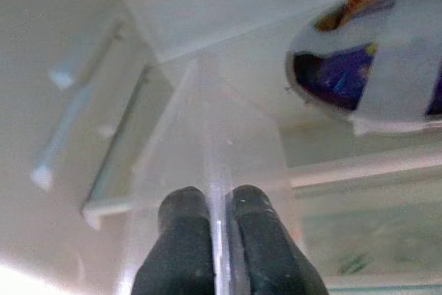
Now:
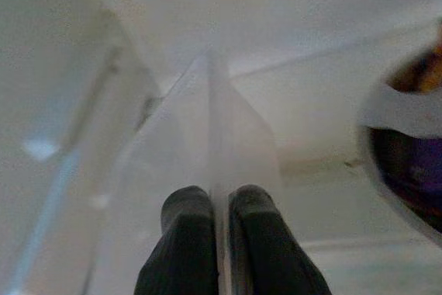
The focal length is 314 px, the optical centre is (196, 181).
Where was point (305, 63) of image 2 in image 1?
[271, 32]
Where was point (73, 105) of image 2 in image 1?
[87, 55]
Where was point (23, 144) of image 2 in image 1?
[50, 73]
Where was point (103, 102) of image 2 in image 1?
[110, 59]
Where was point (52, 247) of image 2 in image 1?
[68, 151]
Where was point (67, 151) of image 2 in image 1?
[81, 87]
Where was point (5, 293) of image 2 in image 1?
[35, 171]
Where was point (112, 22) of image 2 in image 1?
[118, 0]
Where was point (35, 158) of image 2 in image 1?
[58, 85]
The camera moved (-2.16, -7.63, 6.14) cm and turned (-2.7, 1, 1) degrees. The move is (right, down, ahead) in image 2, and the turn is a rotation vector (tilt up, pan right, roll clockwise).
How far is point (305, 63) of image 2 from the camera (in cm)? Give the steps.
Match in image 1: (271, 32)
Lens distortion: small
Without the rotation = (271, 32) rotated by (2.7, -1, -1) degrees = (264, 13)
Parallax in y = 13 − 63 = -50 px
Pixels from centre = 13 − 181 = -168 px
Depth = (focal length × move down − pixels from centre × move ahead) ÷ parallax = (314 × (-7.63) − (-168) × 6.14) ÷ (-50) = (-2395.82 − (-1031.52)) ÷ (-50) = -1364.3 ÷ (-50) = 27.3 cm
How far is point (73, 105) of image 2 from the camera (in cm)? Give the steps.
Match in image 1: (87, 55)
Lens distortion: small
Without the rotation = (87, 55) rotated by (2.7, -1, -1) degrees = (76, 39)
Parallax in y = 39 − 105 = -66 px
Pixels from centre = 39 − 181 = -142 px
Depth = (focal length × move down − pixels from centre × move ahead) ÷ parallax = (314 × (-7.63) − (-142) × 6.14) ÷ (-66) = (-2395.82 − (-871.88)) ÷ (-66) = -1523.94 ÷ (-66) = 23.1 cm
